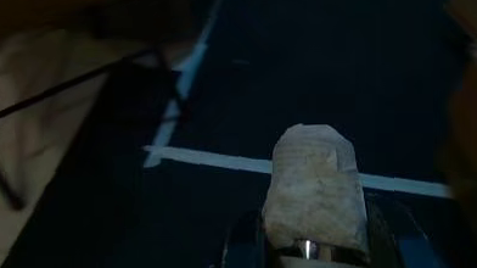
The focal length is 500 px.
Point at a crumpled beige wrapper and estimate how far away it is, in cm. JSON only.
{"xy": [313, 190], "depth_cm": 10.2}
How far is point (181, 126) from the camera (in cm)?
114.1
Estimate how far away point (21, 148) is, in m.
1.088
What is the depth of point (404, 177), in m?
1.064
